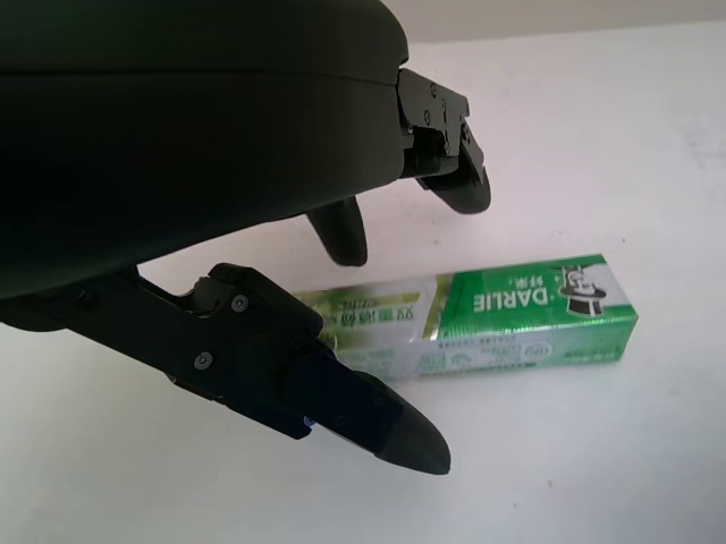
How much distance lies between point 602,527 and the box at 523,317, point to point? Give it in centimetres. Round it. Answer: ~7 centimetres.
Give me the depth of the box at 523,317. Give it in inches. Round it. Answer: ~6 inches.
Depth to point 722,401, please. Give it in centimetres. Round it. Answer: ~16 centimetres.
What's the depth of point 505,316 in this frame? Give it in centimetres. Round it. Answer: ~16 centimetres.
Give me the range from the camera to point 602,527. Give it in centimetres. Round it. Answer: ~14 centimetres.
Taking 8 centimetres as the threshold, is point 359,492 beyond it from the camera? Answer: Yes.
